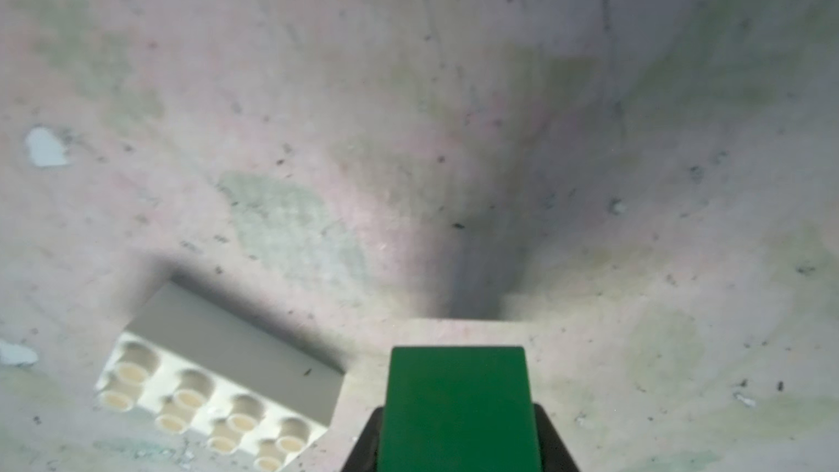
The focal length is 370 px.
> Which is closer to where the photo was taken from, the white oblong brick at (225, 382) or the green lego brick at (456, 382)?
the green lego brick
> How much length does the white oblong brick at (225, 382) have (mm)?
~64mm
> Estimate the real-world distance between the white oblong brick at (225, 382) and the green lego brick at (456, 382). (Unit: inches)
~3in
